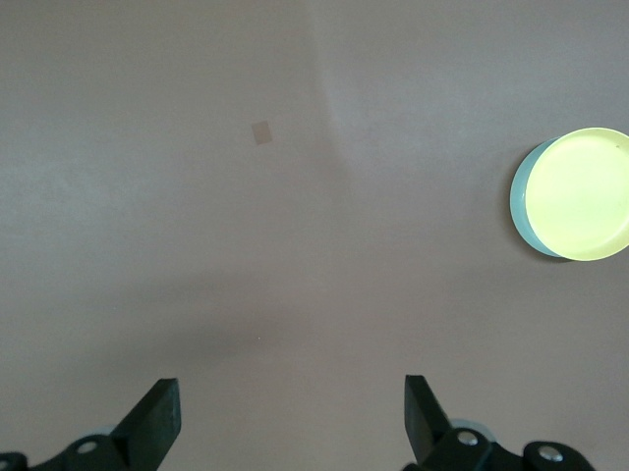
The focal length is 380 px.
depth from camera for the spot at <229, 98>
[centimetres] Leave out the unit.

53.7

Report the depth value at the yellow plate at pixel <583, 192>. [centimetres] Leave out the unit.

54.8

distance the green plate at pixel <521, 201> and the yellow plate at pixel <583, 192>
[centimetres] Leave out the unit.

9.9

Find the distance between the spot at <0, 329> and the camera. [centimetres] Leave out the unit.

57.5

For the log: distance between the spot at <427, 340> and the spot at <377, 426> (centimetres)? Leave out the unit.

16.1

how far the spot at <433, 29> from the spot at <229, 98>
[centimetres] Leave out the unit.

30.3

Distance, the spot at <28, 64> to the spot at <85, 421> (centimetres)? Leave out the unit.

53.8

